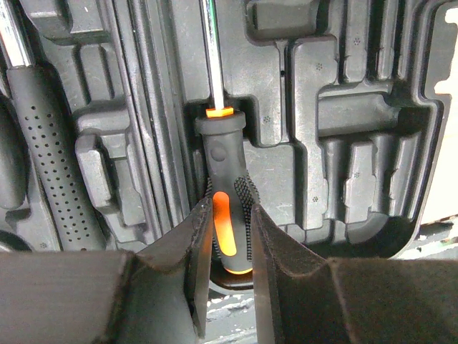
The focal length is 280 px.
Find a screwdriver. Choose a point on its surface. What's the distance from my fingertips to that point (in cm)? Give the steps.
Where the fingertips would meet: at (231, 209), depth ≈ 14.9 cm
Screwdriver: at (234, 193), depth ≈ 14.6 cm
Ahead = object depth − fingertip depth = 14.6 − 14.9 = -0.3 cm
Right of the fingertips ≈ 0.1 cm
Down from the fingertips ≈ -0.8 cm
Total distance = √(ahead² + right² + down²) = √((-0.3)² + 0.1² + (-0.8)²) = 0.9 cm
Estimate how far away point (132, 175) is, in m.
0.14
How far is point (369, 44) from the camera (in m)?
0.14
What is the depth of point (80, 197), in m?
0.15
